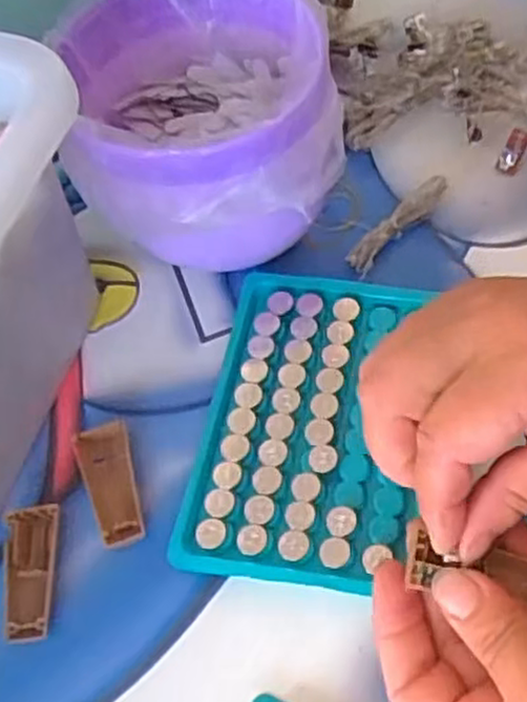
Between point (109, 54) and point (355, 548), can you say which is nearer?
point (355, 548)

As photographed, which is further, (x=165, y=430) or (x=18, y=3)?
(x=18, y=3)

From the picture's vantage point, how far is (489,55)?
38.0 cm

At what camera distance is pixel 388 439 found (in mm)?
230

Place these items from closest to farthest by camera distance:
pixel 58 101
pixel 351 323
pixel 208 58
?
pixel 58 101
pixel 351 323
pixel 208 58

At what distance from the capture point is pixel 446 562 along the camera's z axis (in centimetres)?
23.5

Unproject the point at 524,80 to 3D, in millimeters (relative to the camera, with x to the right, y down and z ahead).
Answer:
(136, -140, 382)

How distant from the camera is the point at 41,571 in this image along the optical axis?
0.299 meters

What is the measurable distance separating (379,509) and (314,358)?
7.1 cm

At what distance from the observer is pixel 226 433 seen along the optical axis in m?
0.304

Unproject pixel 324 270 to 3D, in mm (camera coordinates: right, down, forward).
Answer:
(30, -36, 347)

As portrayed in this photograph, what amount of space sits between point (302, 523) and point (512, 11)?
1.018 feet

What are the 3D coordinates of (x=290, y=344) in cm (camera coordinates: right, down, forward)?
(1.3, -0.2, 32.1)

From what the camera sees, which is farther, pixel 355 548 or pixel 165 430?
pixel 165 430

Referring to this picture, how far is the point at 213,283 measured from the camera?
0.355 metres

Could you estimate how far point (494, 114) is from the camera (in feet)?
1.212

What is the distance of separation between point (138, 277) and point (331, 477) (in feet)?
0.458

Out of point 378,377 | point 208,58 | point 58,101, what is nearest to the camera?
point 378,377

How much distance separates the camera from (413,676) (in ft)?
0.769

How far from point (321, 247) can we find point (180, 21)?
0.113 m

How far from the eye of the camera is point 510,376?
0.211 metres

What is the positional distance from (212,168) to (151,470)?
123mm

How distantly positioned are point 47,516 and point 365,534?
4.90 inches
